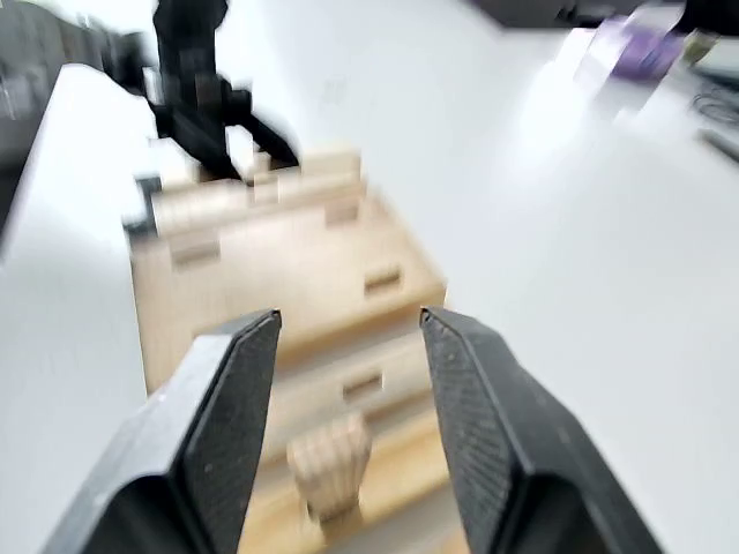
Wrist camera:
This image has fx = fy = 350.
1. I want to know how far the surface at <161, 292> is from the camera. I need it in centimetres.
roughly 27.0 cm
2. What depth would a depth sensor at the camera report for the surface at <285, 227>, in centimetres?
roughly 32.0 cm
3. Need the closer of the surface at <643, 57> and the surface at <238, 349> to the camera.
the surface at <238, 349>
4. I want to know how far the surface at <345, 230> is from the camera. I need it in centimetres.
roughly 32.5 cm
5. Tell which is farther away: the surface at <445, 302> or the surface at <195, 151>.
the surface at <445, 302>
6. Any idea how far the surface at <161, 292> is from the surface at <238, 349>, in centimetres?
roughly 23.7 cm
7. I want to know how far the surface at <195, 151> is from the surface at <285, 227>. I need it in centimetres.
roughly 9.1 cm
